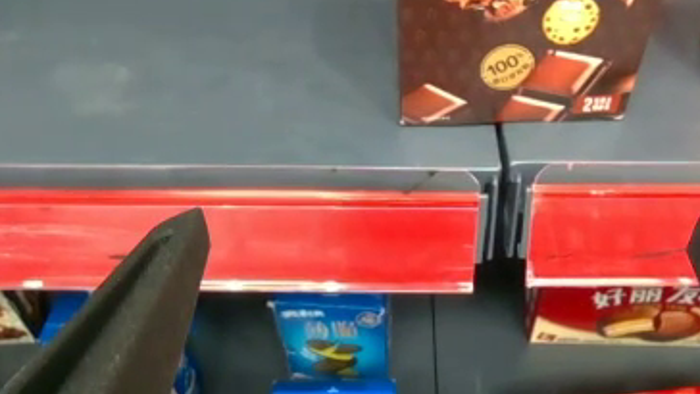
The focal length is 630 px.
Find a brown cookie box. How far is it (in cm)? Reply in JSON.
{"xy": [537, 12], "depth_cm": 20.4}
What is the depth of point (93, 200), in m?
0.222
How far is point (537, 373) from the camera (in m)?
0.576
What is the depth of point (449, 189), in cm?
22.6
